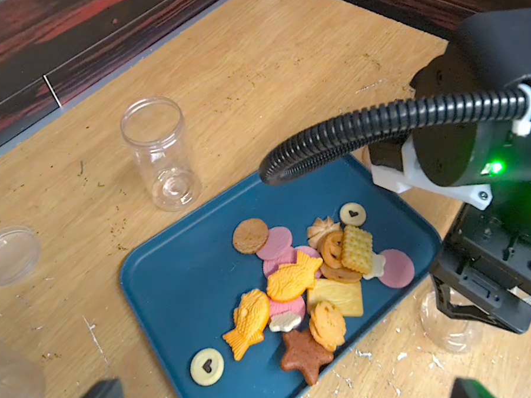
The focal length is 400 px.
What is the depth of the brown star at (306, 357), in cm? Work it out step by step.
True size ≈ 3.7 cm
Opposite edges: (285, 343), (320, 367)
Size in pixels = √((320 − 285)² + (367 − 343)²) = 42 px
Distance = focal length × true size / size in pixels = 400 × 3.7 / 42 = 35.2 cm
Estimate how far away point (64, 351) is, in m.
0.39
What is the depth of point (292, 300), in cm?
40.1
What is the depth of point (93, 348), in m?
0.39
